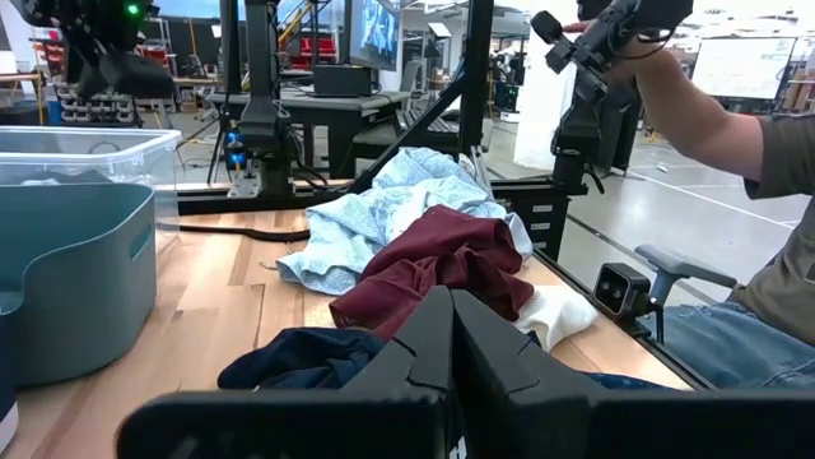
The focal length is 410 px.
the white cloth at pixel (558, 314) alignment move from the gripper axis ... 14 centimeters right; 17 centimeters down
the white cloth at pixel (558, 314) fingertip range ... 35 centimeters
